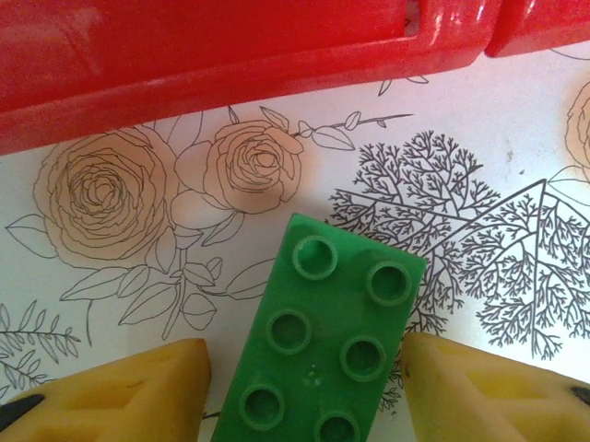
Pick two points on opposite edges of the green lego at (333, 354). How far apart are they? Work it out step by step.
Real span ≈ 3.1 cm
Opposite edges: (251, 326), (389, 374)
Span in the image = sqrt((389 - 251)^2 + (374 - 326)^2) = 146 px
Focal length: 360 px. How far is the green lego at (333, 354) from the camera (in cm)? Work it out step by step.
Distance from the camera = focal length * real span / span in the image = 360 * 3.1 / 146 = 7.6 cm
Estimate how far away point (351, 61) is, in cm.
6.9
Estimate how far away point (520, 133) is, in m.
0.099
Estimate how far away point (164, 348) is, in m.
0.084
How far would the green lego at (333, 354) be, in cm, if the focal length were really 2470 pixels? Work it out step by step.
Distance from the camera = focal length * real span / span in the image = 2470 * 3.1 / 146 = 52.4 cm
